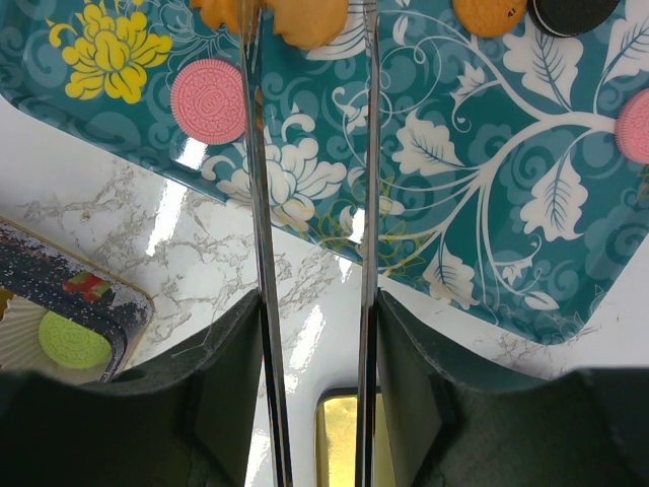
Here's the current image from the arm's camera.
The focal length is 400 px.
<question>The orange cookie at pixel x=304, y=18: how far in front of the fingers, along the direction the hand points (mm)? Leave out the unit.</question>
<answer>136</answer>
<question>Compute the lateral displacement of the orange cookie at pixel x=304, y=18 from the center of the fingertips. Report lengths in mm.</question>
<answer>left by 6</answer>
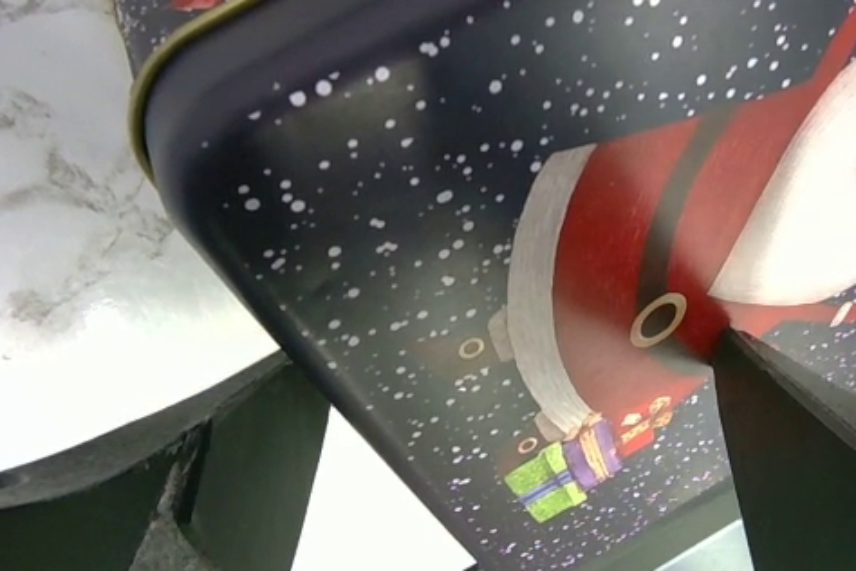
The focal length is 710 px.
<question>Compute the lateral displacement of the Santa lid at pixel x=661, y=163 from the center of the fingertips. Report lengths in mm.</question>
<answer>right by 21</answer>
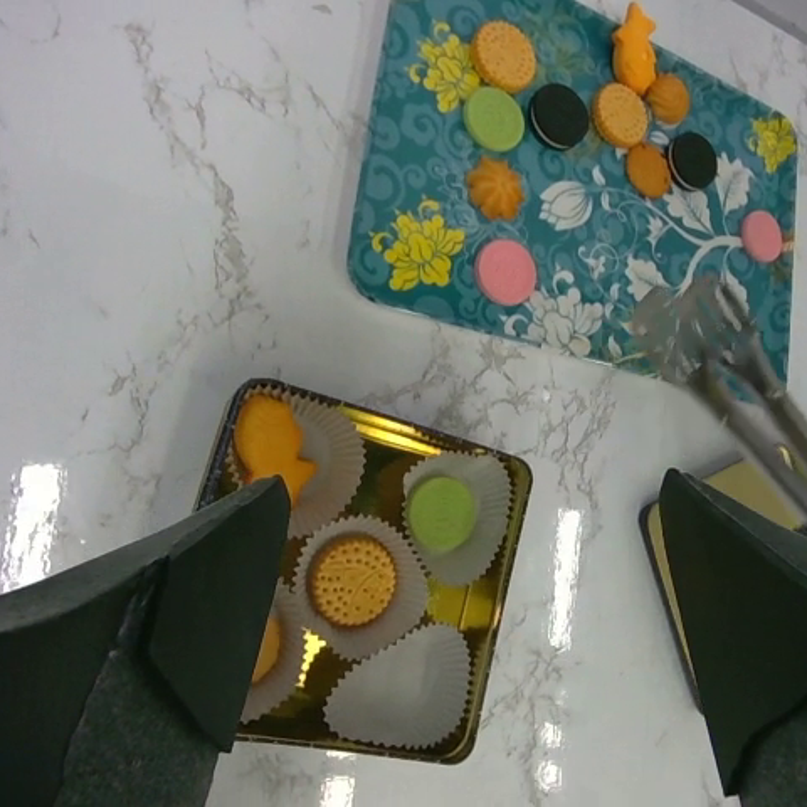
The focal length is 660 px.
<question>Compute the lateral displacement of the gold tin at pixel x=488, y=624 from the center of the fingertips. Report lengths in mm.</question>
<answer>right by 8</answer>
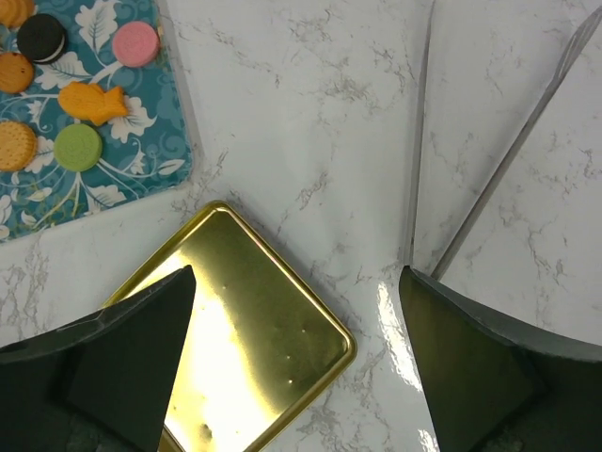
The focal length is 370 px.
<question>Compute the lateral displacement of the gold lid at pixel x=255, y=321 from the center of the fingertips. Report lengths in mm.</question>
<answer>left by 34</answer>
